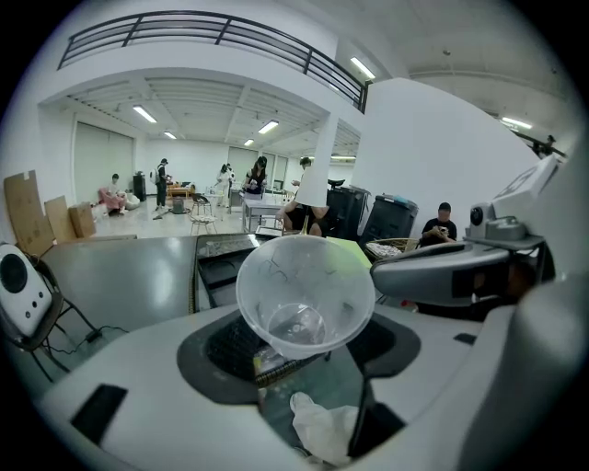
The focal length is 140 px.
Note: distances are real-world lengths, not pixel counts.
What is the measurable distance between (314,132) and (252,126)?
6.137 feet

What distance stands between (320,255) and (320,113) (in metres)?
3.197

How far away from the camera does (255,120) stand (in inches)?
123.05

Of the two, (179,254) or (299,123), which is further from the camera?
(299,123)

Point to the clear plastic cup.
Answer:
[304,293]

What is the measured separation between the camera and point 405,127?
1769mm

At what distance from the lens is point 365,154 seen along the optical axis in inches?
100.80

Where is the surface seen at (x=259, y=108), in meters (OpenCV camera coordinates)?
(-0.841, -2.887, 2.447)

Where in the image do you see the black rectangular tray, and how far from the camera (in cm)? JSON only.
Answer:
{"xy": [222, 268], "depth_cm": 38.8}

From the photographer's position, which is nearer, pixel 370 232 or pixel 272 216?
pixel 370 232

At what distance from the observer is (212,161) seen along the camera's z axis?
4615 mm

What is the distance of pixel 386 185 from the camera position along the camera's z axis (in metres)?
2.263

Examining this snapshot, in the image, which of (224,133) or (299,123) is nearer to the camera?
(299,123)

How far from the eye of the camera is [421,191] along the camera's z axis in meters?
1.766

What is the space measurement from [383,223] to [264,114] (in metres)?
3.593

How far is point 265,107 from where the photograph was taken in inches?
95.16

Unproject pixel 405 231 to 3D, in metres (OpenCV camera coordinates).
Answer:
(1.424, -0.046, 1.541)

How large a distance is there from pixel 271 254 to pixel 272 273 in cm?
1.5

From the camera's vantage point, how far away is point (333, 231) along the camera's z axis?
1752mm
